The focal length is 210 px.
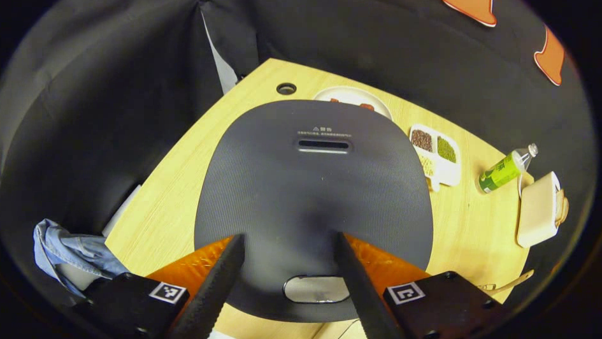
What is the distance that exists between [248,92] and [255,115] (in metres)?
0.402

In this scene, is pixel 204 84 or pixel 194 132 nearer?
pixel 194 132

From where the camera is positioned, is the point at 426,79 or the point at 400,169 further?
the point at 426,79

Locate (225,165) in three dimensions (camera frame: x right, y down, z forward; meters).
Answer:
(-0.066, -0.003, 0.171)

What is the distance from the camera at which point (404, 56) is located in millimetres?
414

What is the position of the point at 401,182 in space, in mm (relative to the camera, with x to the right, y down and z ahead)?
(90, 14, 168)

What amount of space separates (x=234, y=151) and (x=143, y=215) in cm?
35.2

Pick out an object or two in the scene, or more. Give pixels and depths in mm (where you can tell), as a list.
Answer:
- closed dark-grey rice cooker (312, 193): 163 mm
- oval silver button (316, 288)

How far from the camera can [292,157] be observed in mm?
176

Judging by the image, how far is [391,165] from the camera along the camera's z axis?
0.574 ft

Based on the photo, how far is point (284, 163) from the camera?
17.4 cm

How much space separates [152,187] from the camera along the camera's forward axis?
0.375m

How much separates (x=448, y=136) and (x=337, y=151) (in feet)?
1.566

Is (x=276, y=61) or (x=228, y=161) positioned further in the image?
(x=276, y=61)

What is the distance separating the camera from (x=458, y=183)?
1.241 feet

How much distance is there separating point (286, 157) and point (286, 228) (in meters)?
0.069

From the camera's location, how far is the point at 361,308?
0.080 m

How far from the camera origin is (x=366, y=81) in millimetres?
566
